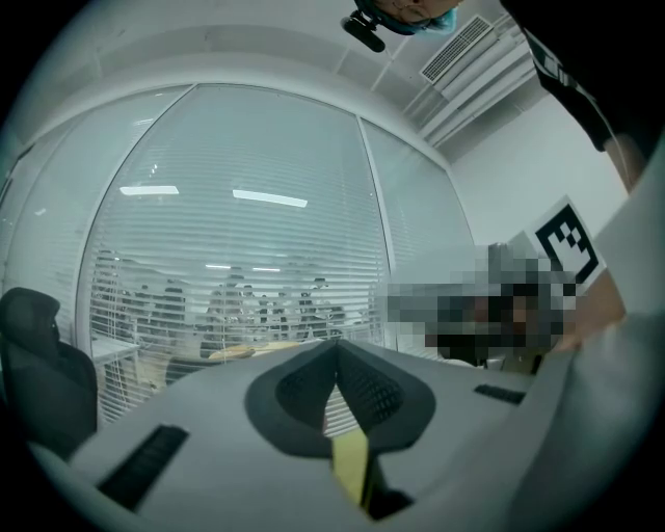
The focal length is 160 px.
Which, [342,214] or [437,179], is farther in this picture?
[437,179]

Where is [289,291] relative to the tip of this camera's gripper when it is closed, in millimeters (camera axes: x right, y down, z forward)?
(-129, 21, 304)

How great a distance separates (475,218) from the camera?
110.6 cm

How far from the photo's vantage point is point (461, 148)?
1.237 meters

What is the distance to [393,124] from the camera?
105.5 centimetres

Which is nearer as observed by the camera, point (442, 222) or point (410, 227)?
point (410, 227)

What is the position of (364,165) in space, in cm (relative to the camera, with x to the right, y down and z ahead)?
(14.6, -47.6, 67.7)

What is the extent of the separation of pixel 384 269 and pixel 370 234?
143 mm

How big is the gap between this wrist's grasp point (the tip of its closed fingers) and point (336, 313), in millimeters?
354

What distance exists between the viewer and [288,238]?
0.447 meters

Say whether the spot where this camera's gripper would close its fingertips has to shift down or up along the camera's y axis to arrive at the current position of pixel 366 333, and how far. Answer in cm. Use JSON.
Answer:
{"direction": "down", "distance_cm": 16.8}

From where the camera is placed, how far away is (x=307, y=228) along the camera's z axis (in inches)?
18.87

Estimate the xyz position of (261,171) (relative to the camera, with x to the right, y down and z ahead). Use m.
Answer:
(-0.247, -0.315, 0.462)

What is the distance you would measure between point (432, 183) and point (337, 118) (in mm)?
795

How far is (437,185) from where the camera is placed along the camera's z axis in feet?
3.312

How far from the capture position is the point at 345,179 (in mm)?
602

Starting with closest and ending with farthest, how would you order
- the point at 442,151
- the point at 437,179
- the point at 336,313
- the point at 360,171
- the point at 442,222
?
1. the point at 336,313
2. the point at 360,171
3. the point at 442,222
4. the point at 437,179
5. the point at 442,151

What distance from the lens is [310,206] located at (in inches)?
19.80

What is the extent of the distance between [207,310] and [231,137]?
24.49 inches

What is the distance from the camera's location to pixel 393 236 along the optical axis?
2.027 ft

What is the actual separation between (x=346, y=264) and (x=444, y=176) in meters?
1.432

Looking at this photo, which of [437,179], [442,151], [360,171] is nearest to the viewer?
[360,171]

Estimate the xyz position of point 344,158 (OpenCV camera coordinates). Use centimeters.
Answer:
(4.8, -48.5, 63.8)

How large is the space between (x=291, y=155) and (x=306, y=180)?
0.136m

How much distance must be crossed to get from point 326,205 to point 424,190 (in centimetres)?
74.1

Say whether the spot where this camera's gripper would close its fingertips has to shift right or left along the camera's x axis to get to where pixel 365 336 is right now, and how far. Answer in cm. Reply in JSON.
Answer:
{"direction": "right", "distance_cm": 9.2}

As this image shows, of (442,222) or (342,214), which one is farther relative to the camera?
(442,222)
